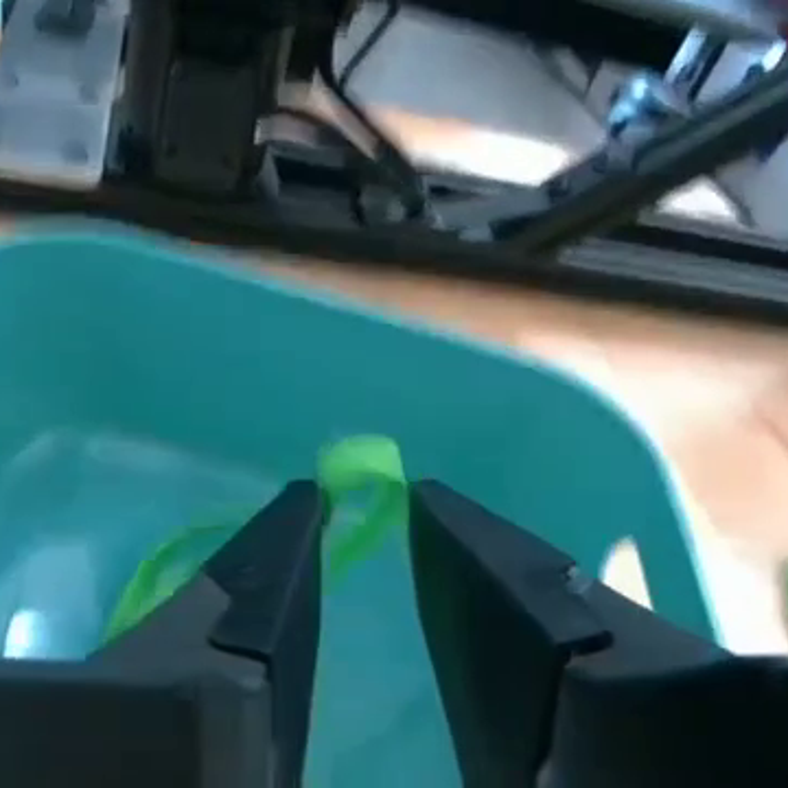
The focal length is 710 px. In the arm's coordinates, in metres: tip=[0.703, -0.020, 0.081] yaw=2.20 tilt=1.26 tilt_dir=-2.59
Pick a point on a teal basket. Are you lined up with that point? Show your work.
Teal basket: pixel (143, 349)
Where the gripper would land, going straight down: (276, 734)
Error right in the image ≈ -0.044 m
Error up in the image ≈ 0.069 m
Image right, in the arm's axes = (cos(yaw), sin(yaw)) = (cos(2.20), sin(2.20)) = (-0.589, 0.808)
Image up, in the arm's axes = (-sin(yaw), cos(yaw)) = (-0.808, -0.589)
Move = error right × image right + error up × image up = -0.044 × (-0.589, 0.808) + 0.069 × (-0.808, -0.589) = (-0.030, -0.076) m
New position = tip + move = (0.703, -0.020) + (-0.030, -0.076) = (0.673, -0.096) m
Length of the move = √((-0.030)² + (-0.076)²) = 0.082 m
Lined up (within 0.02 m)? 0.082 ≥ 0.02, so no
